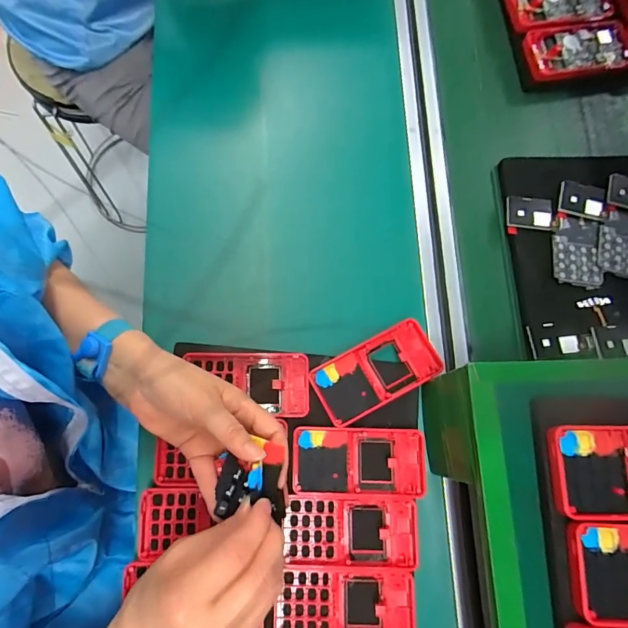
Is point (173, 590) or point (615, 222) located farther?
point (615, 222)

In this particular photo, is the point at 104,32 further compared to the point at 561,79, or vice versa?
the point at 104,32

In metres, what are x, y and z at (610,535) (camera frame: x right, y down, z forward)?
(0.199, 0.152, 0.279)

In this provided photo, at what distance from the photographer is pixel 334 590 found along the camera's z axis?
34.3 cm

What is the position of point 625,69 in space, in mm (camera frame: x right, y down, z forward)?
(386, -300, 580)

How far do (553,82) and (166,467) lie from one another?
0.639 m

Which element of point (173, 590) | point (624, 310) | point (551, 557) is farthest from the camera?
point (624, 310)

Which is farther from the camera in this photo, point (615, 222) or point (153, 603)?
point (615, 222)

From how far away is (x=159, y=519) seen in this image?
0.341 metres

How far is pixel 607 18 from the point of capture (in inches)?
23.17

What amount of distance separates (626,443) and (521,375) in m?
0.079

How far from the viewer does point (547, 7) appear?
58.0 cm

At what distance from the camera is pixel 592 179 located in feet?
1.678

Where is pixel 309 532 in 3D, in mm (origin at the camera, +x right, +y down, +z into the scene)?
(-5, 203, 353)

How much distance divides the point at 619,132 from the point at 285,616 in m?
0.691

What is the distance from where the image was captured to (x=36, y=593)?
0.982 ft

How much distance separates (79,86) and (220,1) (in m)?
0.361

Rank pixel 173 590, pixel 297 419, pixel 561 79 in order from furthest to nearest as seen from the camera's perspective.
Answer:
pixel 561 79, pixel 297 419, pixel 173 590

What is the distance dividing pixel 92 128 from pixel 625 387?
1.476m

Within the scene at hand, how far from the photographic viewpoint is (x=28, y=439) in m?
0.268

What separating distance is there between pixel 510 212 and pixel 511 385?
0.240 m

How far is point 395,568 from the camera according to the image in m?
0.347

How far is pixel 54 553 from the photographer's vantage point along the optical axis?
0.256 metres
